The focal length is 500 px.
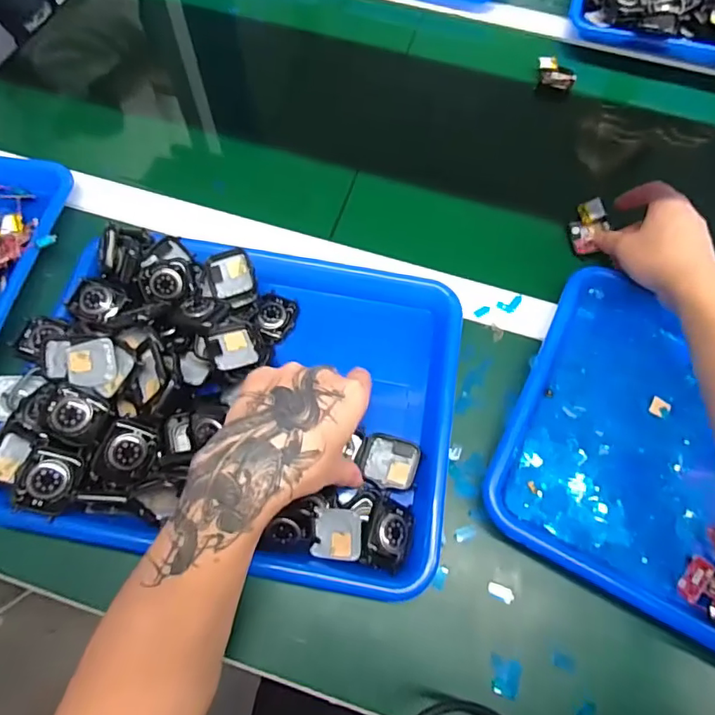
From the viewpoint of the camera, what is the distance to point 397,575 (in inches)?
14.00

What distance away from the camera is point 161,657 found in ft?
0.949

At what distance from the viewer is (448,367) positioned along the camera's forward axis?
40.6cm

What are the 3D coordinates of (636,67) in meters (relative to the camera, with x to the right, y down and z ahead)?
(0.370, -0.386, 0.634)

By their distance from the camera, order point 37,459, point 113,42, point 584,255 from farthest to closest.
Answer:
point 113,42 → point 584,255 → point 37,459

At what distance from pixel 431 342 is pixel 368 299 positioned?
6.9 centimetres

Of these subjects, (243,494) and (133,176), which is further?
(133,176)

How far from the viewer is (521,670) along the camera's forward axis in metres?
0.353

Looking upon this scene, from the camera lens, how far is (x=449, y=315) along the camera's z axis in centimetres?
42.4

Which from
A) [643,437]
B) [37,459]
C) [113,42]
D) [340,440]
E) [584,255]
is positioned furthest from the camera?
[113,42]

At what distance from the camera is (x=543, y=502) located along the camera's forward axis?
387 mm

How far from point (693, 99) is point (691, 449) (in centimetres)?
45.4

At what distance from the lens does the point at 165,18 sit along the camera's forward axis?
0.750m

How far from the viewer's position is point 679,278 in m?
0.363

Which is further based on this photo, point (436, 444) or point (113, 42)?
point (113, 42)

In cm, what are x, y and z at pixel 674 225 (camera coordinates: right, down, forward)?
(24.9, -10.5, 38.5)

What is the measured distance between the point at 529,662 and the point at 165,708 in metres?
0.231

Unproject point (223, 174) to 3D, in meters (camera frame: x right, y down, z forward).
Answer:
(-0.276, -0.382, 1.019)

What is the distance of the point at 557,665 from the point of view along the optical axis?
355mm

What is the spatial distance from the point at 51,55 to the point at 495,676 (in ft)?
3.652

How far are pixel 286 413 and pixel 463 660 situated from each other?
21.1cm

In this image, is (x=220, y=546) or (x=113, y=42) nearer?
(x=220, y=546)

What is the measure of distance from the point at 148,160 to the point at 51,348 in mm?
802
